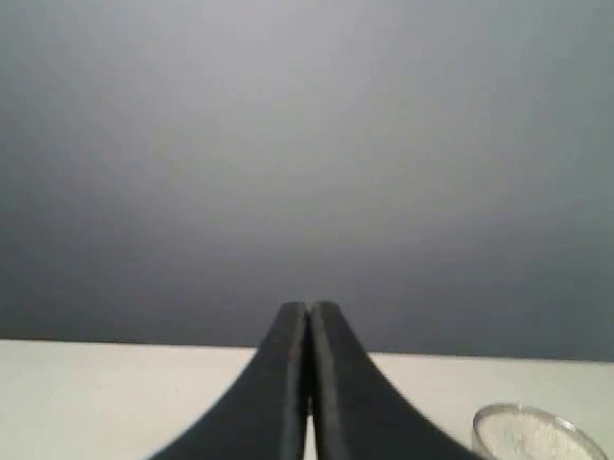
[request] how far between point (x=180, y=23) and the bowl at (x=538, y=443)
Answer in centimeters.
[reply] 81.1cm
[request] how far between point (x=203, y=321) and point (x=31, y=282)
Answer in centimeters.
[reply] 32.0cm
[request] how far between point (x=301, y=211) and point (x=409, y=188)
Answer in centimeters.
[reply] 21.3cm
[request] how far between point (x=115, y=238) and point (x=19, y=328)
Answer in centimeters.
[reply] 25.0cm
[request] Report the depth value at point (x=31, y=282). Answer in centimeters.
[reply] 95.6cm
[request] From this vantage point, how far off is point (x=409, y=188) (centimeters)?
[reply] 100.5cm
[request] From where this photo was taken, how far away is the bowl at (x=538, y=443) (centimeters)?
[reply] 60.5cm
